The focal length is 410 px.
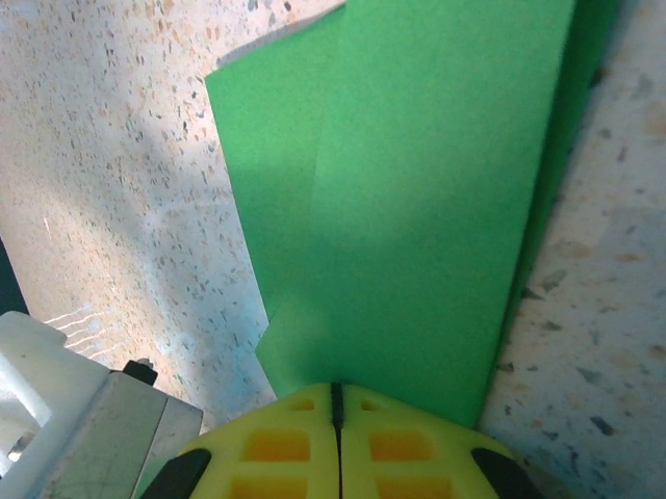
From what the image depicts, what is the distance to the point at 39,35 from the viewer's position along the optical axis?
0.17 metres

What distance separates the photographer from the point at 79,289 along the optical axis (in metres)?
0.28

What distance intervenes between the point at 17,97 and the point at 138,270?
154 mm

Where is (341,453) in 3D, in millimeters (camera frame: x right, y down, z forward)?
(1, 31, 63)

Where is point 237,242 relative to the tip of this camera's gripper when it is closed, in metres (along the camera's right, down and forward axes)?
(-0.027, -0.038, 0.014)

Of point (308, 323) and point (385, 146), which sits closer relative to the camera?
point (385, 146)

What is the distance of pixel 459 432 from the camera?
0.222 feet

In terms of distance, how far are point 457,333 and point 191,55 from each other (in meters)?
0.09

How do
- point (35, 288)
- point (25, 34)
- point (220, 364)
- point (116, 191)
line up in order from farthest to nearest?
1. point (35, 288)
2. point (25, 34)
3. point (116, 191)
4. point (220, 364)

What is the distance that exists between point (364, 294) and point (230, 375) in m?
0.08

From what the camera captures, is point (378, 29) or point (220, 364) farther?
point (220, 364)

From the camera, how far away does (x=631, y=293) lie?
1.87 inches

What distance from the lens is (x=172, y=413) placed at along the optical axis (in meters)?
0.09

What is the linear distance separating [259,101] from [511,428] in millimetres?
75

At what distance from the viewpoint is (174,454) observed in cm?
8.1

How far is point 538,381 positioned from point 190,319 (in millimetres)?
120

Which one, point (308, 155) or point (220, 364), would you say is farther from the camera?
point (220, 364)

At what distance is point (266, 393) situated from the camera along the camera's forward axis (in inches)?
4.82

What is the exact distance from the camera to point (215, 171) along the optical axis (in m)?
0.10

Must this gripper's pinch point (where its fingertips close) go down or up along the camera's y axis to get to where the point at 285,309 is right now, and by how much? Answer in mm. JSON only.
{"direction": "up", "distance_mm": 21}

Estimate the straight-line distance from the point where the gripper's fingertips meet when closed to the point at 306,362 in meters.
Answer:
0.01

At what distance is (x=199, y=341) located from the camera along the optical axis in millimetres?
148

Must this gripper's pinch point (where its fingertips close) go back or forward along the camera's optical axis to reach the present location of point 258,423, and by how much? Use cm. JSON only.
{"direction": "back", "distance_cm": 2.1}

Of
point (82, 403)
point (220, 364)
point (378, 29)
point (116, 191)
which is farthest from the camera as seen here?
point (116, 191)

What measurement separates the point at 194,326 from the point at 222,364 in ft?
0.06

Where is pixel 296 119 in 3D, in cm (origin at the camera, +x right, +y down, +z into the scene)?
(-0.7, -2.5, 7.5)

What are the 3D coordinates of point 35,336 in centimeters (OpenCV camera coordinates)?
(-7.2, 2.0, 9.7)
